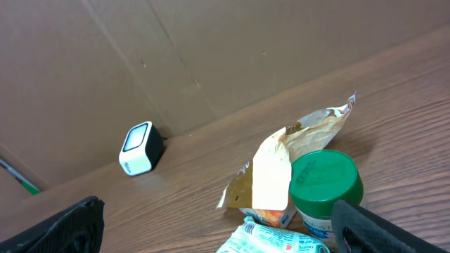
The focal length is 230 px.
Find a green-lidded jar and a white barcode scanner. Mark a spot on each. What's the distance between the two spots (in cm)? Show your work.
Green-lidded jar: pixel (325, 182), depth: about 20.0 cm
White barcode scanner: pixel (141, 152), depth: about 56.3 cm
Offset in the image plane: about 29.2 cm
Depth offset = 56.3 - 20.0 = 36.3 cm
Total distance = sqrt(offset in the image plane^2 + depth offset^2) = sqrt(29.2^2 + 36.3^2) = 46.6 cm
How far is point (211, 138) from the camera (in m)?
0.57
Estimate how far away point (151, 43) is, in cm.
58.1
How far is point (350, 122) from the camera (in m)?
0.38
